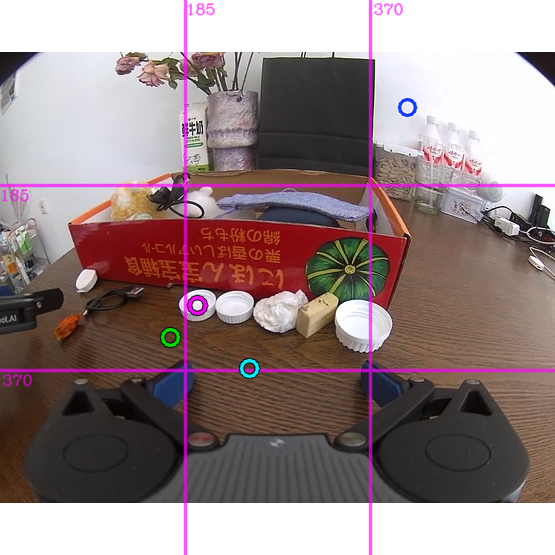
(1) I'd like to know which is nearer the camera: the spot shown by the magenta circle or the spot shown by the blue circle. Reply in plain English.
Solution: The spot shown by the magenta circle is the nearer one.
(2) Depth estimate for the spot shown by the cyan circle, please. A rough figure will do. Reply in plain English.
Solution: The spot shown by the cyan circle sits about 16 cm away.
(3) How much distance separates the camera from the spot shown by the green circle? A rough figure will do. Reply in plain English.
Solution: 18 cm or so.
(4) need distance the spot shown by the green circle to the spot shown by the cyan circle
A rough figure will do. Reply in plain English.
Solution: I get 7 cm.
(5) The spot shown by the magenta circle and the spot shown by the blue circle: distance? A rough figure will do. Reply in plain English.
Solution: Estimated: 67 cm.
